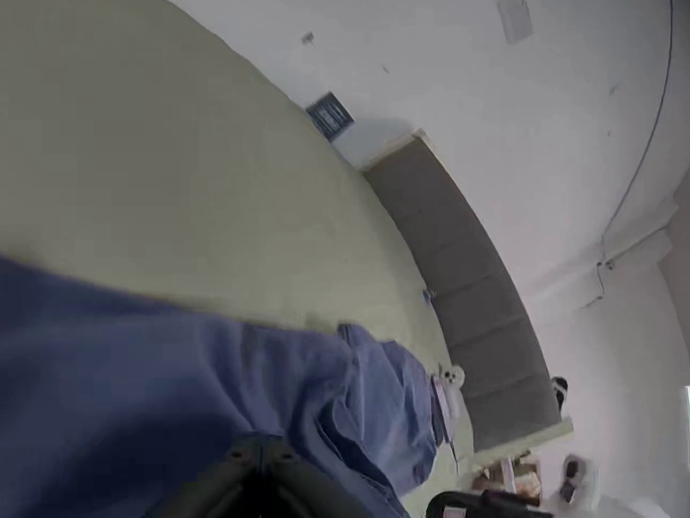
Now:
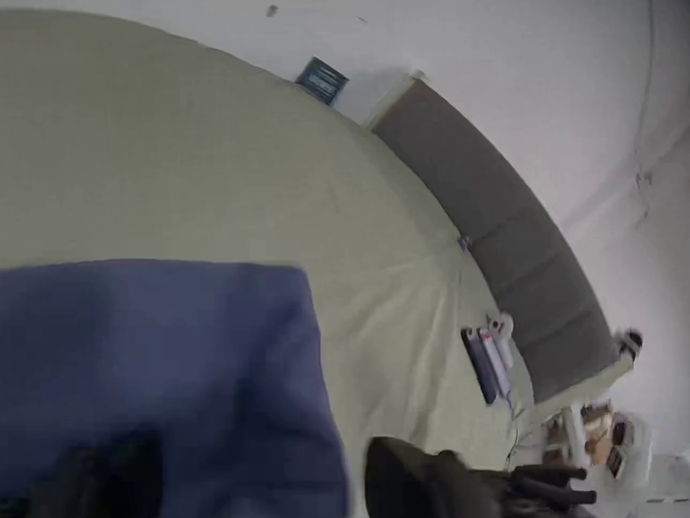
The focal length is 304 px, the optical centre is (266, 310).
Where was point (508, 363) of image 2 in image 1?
[455, 412]
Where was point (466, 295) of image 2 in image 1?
[427, 345]
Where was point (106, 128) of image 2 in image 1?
[151, 102]
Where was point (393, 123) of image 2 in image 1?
[384, 171]
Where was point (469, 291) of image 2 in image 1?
[429, 341]
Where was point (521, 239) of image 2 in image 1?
[482, 303]
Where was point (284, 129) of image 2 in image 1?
[298, 154]
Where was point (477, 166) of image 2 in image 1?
[454, 228]
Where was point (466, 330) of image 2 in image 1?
[424, 377]
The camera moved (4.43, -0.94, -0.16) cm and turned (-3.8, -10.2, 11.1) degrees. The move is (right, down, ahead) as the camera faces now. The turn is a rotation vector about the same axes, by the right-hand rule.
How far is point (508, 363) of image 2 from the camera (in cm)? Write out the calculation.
Match in image 1: (455, 412)
Lens distortion: too large to triangulate
Depth by eye ≈ 53.1 cm
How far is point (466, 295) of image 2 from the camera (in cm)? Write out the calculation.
Match in image 1: (427, 345)
Lens distortion: too large to triangulate
Depth by eye ≈ 50.5 cm
